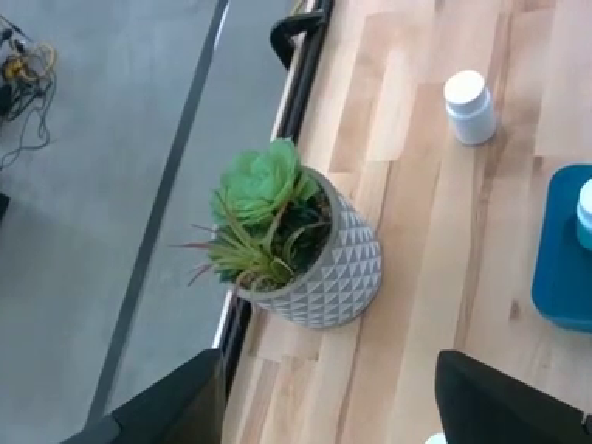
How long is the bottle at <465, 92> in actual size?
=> 74 millimetres
